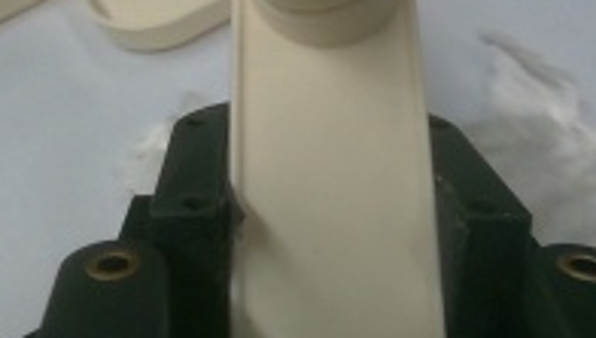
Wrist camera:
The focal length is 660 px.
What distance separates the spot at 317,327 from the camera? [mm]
about 83 mm
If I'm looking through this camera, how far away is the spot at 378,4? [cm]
about 9.2 cm
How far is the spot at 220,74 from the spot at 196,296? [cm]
about 21.5 cm
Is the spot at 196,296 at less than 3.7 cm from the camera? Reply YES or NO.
NO
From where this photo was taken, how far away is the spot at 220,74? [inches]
about 11.3 in
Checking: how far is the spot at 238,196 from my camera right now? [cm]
about 8.8 cm
